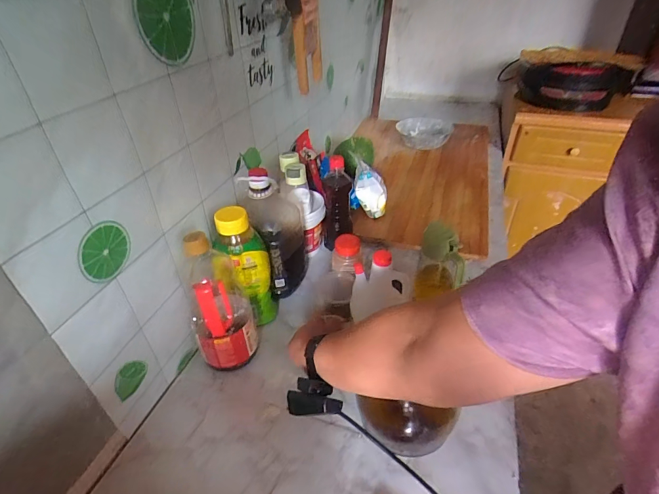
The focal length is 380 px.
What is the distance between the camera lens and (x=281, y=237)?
72.8 centimetres

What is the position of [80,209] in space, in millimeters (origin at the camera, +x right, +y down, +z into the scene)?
(-283, -43, 430)

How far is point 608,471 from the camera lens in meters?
1.209

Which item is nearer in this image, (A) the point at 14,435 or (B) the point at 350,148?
(A) the point at 14,435

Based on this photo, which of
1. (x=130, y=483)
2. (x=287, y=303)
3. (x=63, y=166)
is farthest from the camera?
(x=287, y=303)

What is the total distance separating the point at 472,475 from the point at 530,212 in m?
1.241

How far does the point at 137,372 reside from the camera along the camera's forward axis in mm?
563

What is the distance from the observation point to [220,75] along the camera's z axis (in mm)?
696

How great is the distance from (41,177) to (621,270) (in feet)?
1.627

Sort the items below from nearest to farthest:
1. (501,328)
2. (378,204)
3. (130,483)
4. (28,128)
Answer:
(501,328), (28,128), (130,483), (378,204)

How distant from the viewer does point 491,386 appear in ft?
0.922

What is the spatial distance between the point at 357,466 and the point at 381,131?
4.571ft

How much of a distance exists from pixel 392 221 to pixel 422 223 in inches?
3.27

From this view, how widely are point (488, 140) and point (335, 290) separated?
105.2 cm

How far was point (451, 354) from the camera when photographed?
28.6cm

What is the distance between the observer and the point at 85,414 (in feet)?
1.578

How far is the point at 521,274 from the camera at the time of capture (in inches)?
9.44

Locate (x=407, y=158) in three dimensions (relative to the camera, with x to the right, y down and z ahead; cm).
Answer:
(28.7, -32.6, 139.6)

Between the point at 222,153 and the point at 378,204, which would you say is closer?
the point at 222,153

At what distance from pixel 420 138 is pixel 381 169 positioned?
0.269 meters

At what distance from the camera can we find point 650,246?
0.580ft

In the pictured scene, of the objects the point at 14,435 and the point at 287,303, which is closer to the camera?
the point at 14,435

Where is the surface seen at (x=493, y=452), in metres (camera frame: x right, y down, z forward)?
(0.234, 0.293, 0.539)
